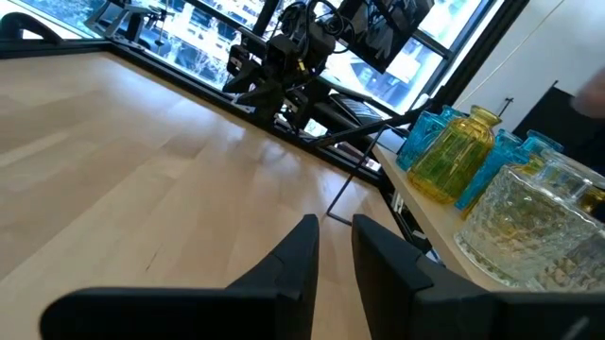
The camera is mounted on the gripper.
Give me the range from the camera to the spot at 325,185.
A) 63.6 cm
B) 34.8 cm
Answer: A
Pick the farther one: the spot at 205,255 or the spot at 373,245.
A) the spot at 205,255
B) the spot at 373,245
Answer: A
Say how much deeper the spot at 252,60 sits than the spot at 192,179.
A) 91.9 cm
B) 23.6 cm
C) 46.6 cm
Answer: B
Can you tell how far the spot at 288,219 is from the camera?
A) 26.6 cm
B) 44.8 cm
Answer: B
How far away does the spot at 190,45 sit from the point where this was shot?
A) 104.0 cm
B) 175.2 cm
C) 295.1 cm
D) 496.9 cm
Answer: C
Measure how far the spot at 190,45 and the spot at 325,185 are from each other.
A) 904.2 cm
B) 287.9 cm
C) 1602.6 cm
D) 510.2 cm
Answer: B
